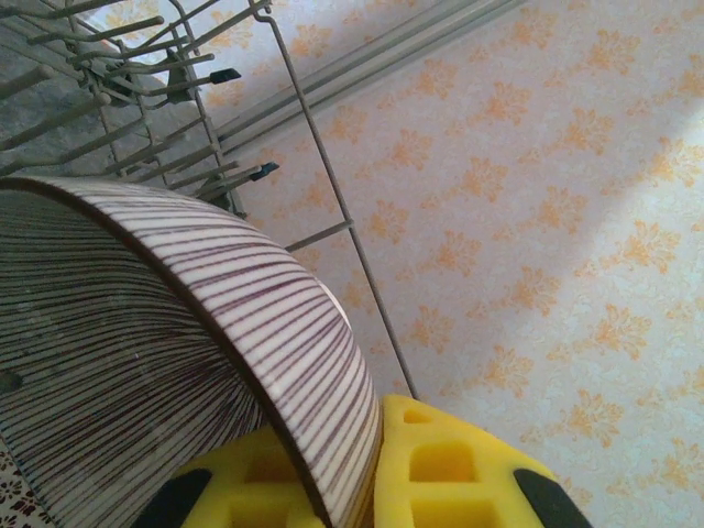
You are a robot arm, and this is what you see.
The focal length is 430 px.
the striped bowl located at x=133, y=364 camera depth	12.1 cm
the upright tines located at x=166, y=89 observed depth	34.3 cm
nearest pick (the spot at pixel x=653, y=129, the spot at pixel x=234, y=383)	the spot at pixel x=234, y=383
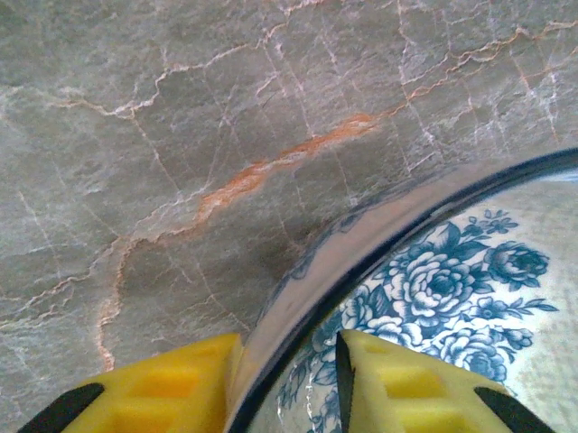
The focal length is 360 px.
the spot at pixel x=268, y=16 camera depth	8.4 cm
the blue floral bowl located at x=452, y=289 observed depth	10.6 cm
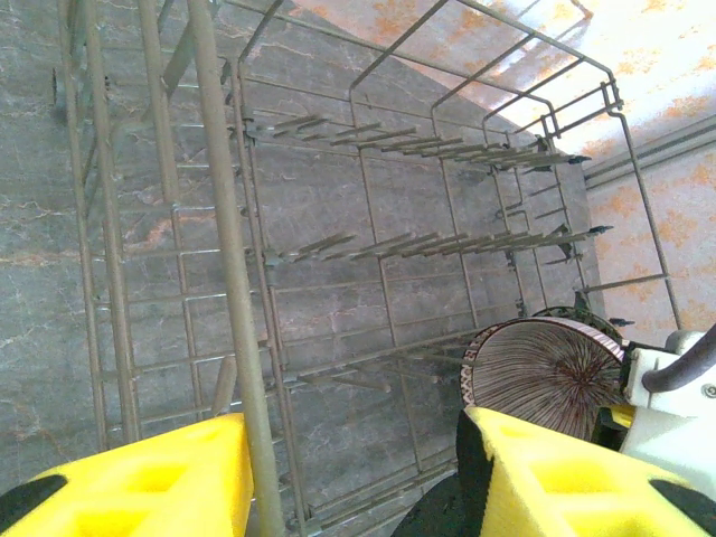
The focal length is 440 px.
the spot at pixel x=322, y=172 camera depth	41.7 cm
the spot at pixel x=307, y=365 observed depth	36.0 cm
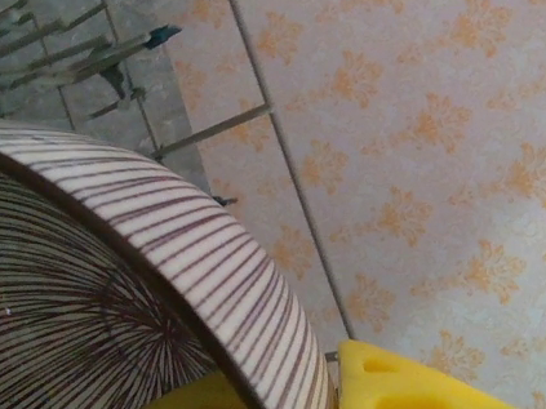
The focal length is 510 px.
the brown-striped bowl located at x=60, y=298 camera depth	12.3 cm
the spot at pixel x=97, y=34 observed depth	42.6 cm
